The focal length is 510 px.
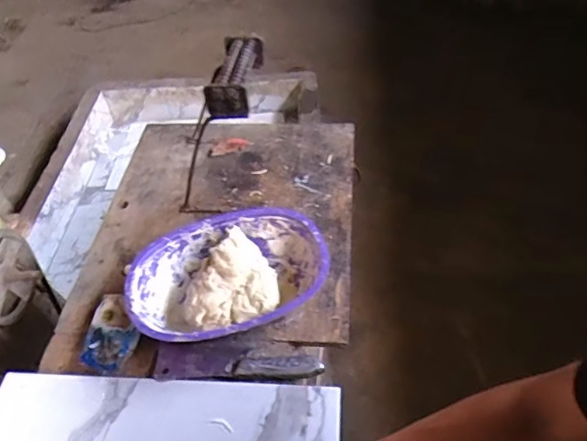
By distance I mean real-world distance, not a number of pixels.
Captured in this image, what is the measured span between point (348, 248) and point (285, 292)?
13.3cm

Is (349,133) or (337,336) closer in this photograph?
(337,336)

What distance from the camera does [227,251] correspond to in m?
0.78

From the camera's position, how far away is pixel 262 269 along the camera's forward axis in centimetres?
80.7

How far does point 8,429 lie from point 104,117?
198.2 centimetres

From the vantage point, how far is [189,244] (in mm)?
859

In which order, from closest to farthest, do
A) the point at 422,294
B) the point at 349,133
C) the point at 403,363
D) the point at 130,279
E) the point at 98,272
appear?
1. the point at 130,279
2. the point at 98,272
3. the point at 349,133
4. the point at 403,363
5. the point at 422,294

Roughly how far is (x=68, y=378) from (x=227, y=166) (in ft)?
1.64

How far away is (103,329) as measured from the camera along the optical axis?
77.9 cm

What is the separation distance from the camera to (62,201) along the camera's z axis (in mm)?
2141

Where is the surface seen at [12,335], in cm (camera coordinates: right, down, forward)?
(-62.3, 25.5, 112.3)

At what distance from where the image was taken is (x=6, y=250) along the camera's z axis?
43.66 inches

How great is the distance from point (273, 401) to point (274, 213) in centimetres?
30.2

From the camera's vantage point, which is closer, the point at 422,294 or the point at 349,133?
the point at 349,133

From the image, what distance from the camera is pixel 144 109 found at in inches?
102.03

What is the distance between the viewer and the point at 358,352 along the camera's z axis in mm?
1618

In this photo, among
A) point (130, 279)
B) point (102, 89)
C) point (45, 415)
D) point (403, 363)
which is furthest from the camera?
point (102, 89)

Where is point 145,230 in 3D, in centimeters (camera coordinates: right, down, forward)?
(-28.1, 2.0, 96.3)

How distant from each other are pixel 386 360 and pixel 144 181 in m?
0.99

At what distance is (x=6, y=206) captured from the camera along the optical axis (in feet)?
6.96

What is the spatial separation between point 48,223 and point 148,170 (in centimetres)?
120.1

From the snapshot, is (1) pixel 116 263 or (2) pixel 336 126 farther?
(2) pixel 336 126

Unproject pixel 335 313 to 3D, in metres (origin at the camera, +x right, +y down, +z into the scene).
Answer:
(0.065, 0.146, 0.798)
